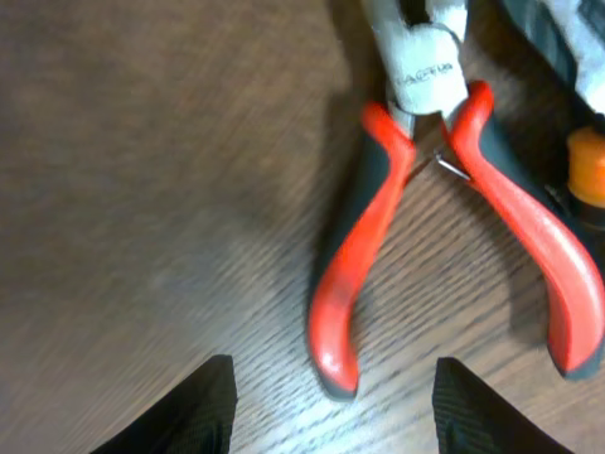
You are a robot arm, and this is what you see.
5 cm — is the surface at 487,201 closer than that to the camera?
no
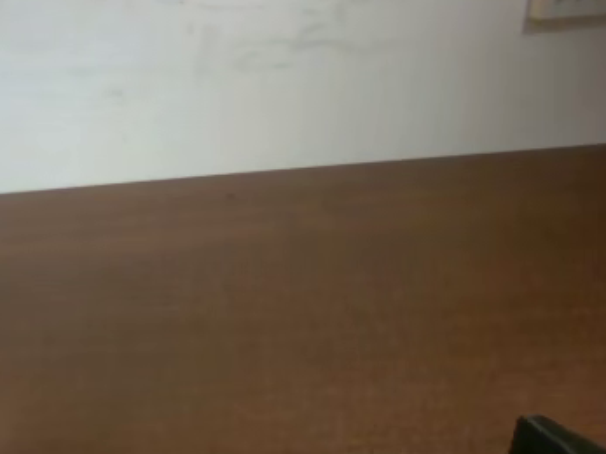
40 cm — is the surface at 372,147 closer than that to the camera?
no
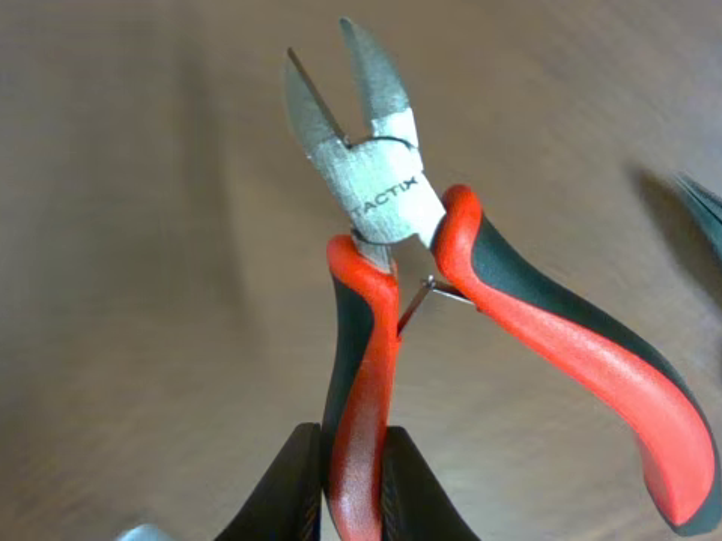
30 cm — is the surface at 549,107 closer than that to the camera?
yes
